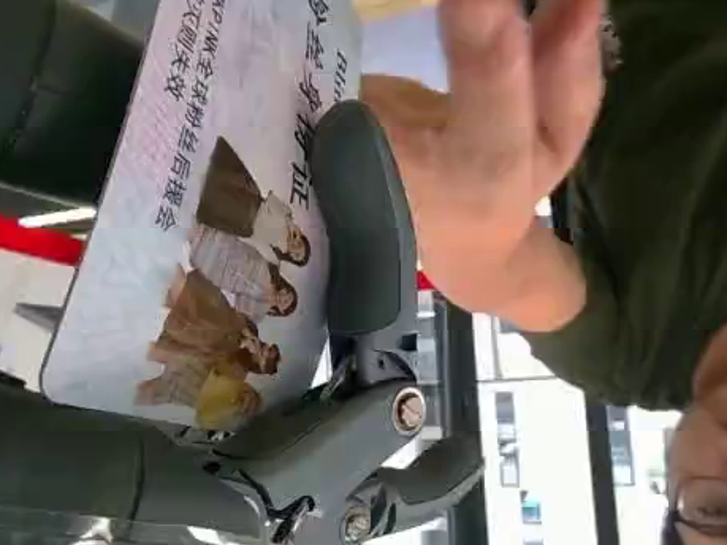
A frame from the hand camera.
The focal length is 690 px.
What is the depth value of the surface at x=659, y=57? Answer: About 76.7 cm from the camera.
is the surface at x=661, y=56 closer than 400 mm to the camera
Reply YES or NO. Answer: NO.
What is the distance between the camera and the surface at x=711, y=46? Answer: About 72.9 cm.
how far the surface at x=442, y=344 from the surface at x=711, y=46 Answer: I get 294.4 cm.
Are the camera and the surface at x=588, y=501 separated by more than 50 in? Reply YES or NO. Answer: YES.
